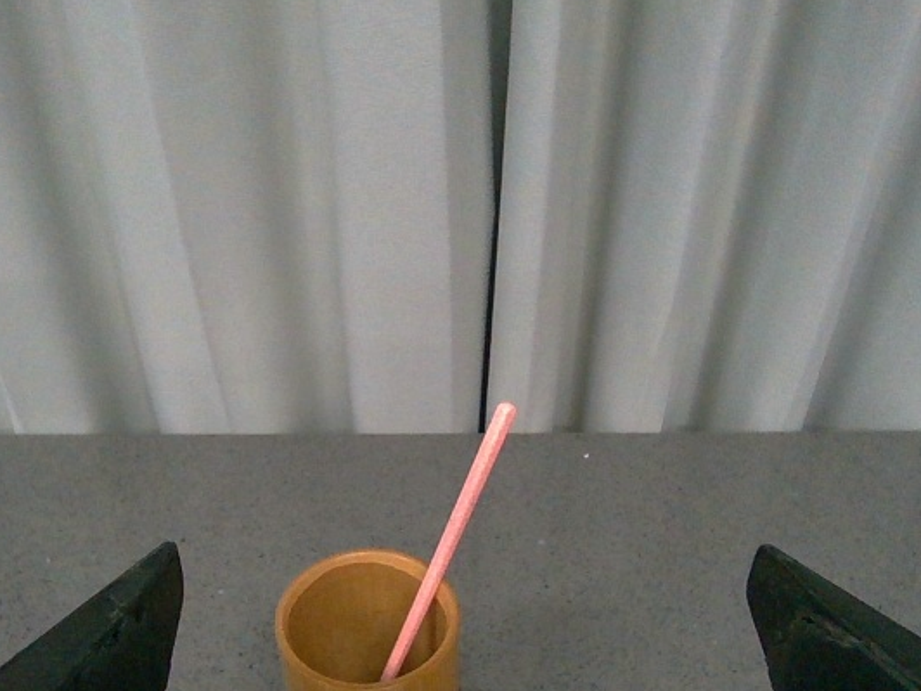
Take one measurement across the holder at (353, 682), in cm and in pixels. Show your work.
Real span ≈ 7.3 cm
Endpoints: (284, 682), (456, 682)
Apparent span = 456 − 284 = 172 px
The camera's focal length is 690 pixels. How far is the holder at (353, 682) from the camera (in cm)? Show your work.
Distance = focal length × real span / apparent span = 690 × 7.3 / 172 = 29.3 cm
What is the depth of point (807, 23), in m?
0.50
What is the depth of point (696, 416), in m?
0.70
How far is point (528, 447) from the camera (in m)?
0.65
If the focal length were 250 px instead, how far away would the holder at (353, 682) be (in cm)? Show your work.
Distance = focal length × real span / apparent span = 250 × 7.3 / 172 = 10.6 cm
